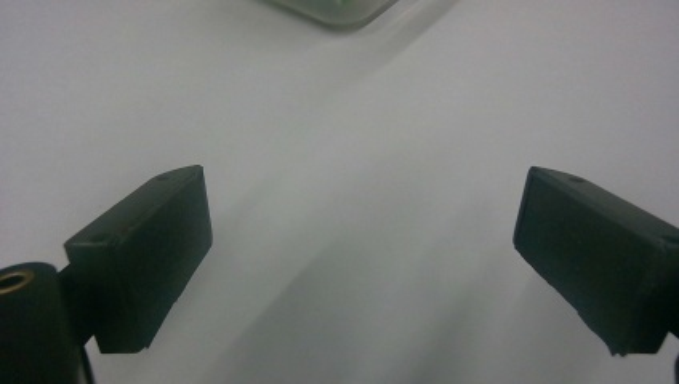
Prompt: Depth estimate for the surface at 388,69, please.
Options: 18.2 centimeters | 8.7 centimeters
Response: 18.2 centimeters

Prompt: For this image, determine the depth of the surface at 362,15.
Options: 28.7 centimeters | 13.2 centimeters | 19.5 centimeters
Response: 19.5 centimeters

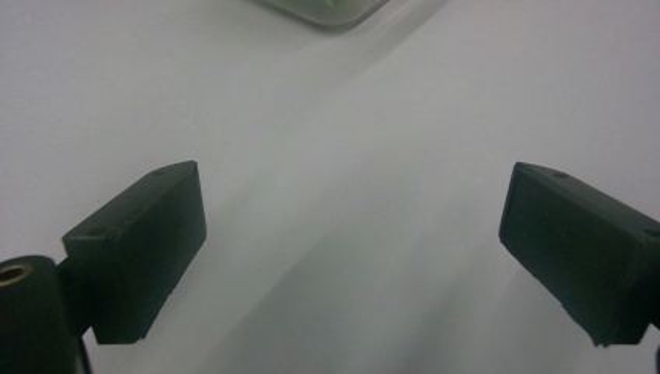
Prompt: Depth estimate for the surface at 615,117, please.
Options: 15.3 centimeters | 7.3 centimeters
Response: 15.3 centimeters

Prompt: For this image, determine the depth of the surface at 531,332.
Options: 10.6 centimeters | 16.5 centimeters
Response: 10.6 centimeters

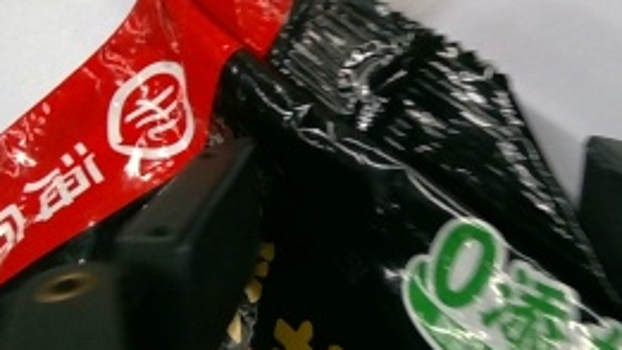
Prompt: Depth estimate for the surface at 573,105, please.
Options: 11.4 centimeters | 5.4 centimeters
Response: 11.4 centimeters

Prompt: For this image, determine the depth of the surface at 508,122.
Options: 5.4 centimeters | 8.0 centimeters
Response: 8.0 centimeters

